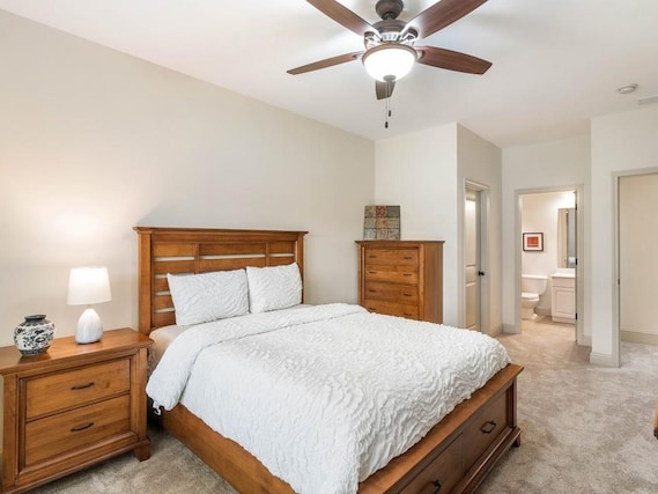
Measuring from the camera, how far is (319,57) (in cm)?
268

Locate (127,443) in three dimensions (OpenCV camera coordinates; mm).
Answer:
(-1202, 1179, 2219)

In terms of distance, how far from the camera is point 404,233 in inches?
179

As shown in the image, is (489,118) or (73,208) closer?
(73,208)

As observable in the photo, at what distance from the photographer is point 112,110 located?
2668 mm

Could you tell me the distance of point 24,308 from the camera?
2.32 m

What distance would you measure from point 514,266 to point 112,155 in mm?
4921

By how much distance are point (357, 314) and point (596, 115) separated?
3.34m

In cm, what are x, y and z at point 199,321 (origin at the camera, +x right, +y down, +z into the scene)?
(-95, 55, 271)

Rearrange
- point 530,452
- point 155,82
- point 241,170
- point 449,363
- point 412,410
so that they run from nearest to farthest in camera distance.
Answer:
1. point 412,410
2. point 449,363
3. point 530,452
4. point 155,82
5. point 241,170

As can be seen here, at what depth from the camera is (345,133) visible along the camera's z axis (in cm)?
438

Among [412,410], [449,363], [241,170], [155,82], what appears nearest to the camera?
[412,410]

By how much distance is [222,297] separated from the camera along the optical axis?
2.85 metres

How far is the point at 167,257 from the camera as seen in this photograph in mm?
2893

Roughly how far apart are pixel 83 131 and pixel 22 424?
1.81 metres

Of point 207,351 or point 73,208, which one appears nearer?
point 207,351

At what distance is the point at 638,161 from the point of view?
357cm

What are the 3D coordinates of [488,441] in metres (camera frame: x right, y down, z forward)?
(0.93, 1.12, 2.05)

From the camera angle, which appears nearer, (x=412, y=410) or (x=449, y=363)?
(x=412, y=410)

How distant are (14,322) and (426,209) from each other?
12.5ft

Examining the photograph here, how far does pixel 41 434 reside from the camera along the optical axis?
1.96 m

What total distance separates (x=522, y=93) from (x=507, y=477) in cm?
306

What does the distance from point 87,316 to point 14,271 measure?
52 centimetres
